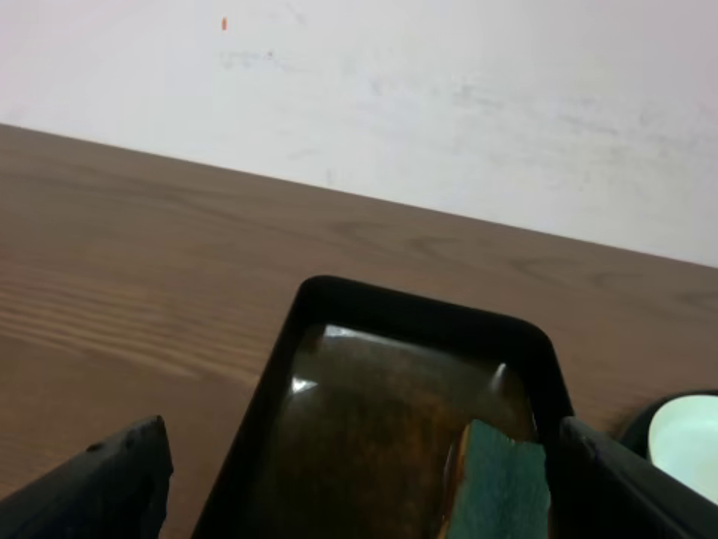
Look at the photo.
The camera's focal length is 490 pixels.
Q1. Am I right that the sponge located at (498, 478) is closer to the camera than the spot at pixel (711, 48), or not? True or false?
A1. true

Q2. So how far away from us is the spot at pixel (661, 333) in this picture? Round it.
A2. 0.47 m

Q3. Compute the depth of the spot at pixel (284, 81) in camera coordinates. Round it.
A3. 0.55 m

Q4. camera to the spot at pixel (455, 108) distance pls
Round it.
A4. 0.55 m

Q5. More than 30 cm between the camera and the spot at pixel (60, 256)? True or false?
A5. true

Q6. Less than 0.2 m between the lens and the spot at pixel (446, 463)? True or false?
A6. false

